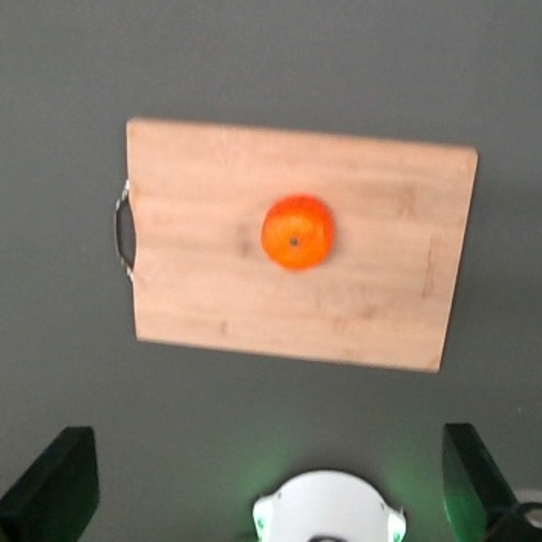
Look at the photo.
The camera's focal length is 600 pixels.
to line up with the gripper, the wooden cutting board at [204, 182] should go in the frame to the right.
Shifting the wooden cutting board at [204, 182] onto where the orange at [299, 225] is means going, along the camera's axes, 9.3cm to the right, 4.3cm down and 5.0cm back.
